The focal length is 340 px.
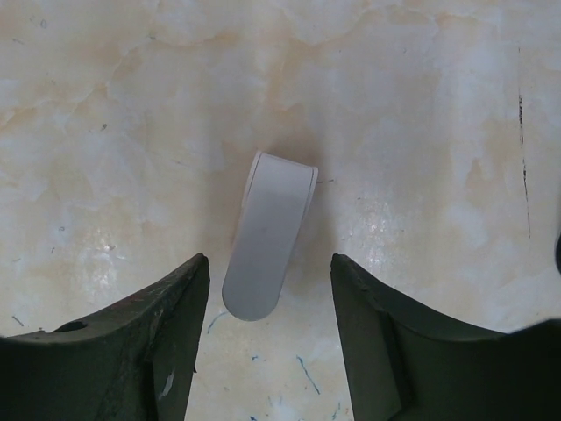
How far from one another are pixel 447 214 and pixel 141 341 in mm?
144

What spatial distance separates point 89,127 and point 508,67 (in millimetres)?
193

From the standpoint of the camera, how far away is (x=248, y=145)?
6.28 inches

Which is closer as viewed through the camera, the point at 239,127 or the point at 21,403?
the point at 21,403

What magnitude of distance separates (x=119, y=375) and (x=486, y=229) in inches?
6.49

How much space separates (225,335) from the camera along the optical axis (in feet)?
0.57

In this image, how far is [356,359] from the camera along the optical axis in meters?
0.10

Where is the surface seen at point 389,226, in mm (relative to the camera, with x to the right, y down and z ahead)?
(52, 6, 164)

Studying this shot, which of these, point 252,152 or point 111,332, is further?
point 252,152

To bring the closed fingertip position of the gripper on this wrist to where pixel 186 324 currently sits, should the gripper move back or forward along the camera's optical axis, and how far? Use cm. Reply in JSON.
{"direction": "back", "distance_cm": 4.2}

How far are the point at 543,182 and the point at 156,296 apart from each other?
175 millimetres

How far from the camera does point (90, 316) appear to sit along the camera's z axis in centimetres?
8.2

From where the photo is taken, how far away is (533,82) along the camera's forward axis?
0.15m

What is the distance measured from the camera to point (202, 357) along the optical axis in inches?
6.93

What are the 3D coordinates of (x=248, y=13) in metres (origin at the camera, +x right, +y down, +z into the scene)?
(-0.014, -0.088, 0.151)

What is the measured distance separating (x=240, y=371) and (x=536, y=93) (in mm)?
194

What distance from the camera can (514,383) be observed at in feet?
0.14

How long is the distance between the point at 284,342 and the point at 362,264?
5.6 centimetres

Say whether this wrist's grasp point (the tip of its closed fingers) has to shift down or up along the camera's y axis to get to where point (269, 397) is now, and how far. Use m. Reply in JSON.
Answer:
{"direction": "down", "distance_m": 0.076}

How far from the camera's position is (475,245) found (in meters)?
0.17

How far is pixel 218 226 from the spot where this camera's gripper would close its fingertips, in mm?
34

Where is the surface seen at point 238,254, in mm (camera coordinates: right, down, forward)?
(-16, 15, 129)

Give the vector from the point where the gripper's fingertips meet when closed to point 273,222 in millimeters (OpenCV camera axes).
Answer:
(1, -17, -20)

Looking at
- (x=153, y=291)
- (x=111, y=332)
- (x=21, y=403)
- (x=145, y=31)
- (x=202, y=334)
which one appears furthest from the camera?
(x=202, y=334)

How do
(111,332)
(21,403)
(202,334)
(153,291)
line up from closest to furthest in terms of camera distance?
(21,403)
(111,332)
(153,291)
(202,334)

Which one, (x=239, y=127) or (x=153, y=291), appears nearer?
(x=153, y=291)

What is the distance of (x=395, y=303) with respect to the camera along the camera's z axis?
0.09 m
